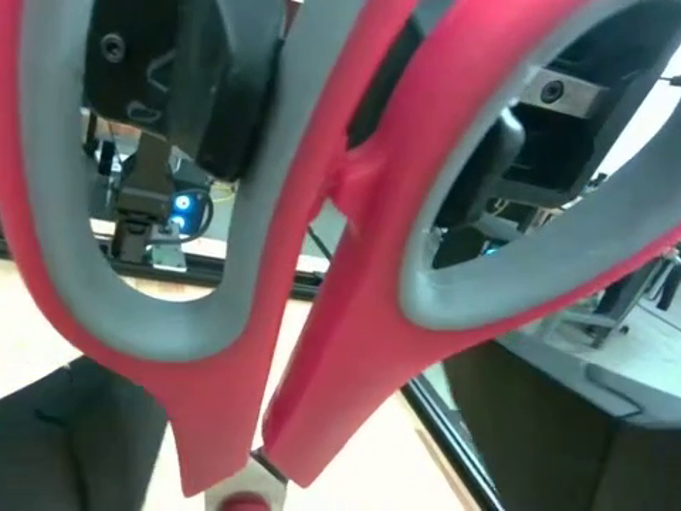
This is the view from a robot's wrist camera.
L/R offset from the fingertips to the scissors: 5 mm right
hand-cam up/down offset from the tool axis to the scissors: 27 mm up
